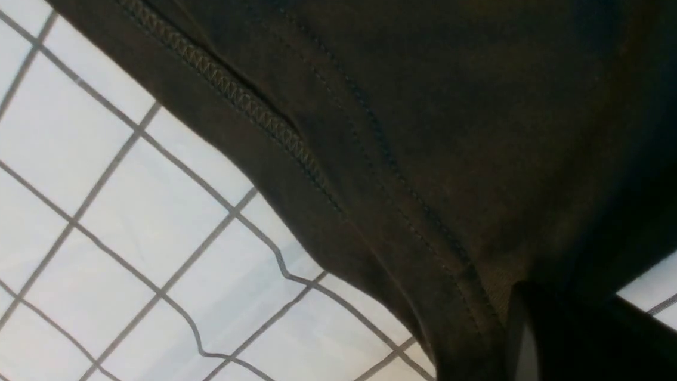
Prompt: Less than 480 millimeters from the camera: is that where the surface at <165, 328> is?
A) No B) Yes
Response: B) Yes

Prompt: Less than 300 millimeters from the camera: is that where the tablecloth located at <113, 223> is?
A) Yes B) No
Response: A) Yes

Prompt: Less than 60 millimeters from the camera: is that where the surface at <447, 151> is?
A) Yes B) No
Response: B) No

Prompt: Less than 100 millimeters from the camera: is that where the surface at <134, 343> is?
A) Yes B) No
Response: B) No

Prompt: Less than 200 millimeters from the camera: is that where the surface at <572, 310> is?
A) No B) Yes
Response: B) Yes

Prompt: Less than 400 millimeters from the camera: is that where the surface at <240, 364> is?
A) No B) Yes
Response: B) Yes

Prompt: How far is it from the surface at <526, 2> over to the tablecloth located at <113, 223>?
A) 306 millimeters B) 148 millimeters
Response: B) 148 millimeters

